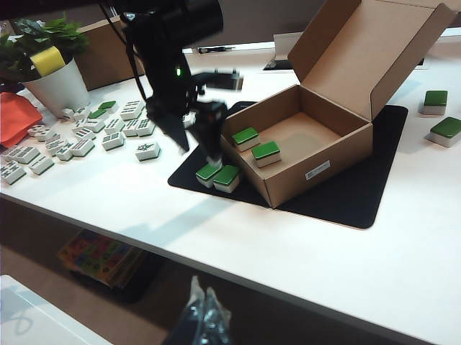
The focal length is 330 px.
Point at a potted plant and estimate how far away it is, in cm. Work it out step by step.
Location: (60, 88)
Edge pixels: (42, 26), (45, 105)
Apparent size = √((45 - 42)² + (105 - 26)²) = 79 px
Real size ≈ 21.6 cm
Distance = focal length · real size / apparent size = 330 · 21.6 / 79 = 90.2 cm
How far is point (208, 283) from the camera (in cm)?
130.3
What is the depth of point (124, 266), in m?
1.26
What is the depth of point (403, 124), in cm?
55.5
